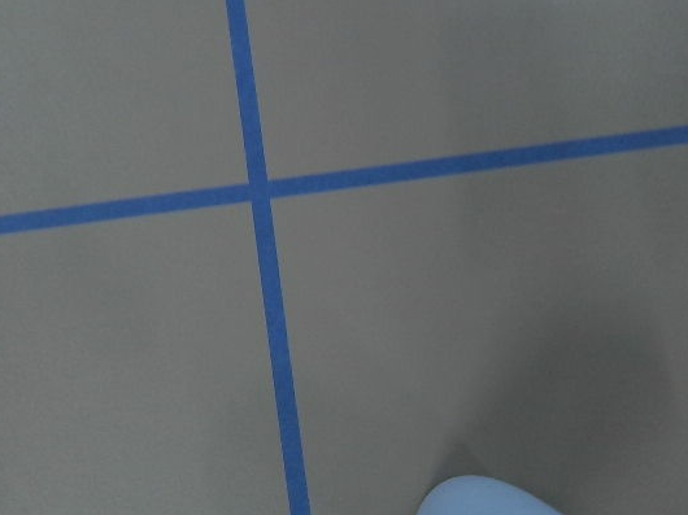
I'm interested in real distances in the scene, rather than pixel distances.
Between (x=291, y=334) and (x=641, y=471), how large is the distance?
0.636 ft

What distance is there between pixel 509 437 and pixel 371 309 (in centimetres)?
9.6

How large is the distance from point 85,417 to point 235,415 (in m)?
0.08

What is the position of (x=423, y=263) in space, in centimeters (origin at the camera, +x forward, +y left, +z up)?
(31.7, -4.2, -0.3)

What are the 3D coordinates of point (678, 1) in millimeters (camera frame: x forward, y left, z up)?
(329, -183, 140)

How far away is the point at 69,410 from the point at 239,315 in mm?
99

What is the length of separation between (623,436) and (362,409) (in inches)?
5.34

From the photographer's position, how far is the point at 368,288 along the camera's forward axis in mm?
316

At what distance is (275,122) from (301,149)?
2.0 cm

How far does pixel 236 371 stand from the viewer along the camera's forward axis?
312 mm

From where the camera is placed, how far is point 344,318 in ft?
1.03

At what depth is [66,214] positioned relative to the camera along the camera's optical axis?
12.42 inches

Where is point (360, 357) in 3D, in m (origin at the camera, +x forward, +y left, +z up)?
(0.314, -0.008, -0.052)

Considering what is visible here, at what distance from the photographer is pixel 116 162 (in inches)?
12.51

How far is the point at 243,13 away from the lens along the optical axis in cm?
32.4

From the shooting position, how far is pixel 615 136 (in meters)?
0.32

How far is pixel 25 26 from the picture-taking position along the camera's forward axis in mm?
322

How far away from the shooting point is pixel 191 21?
0.32 meters
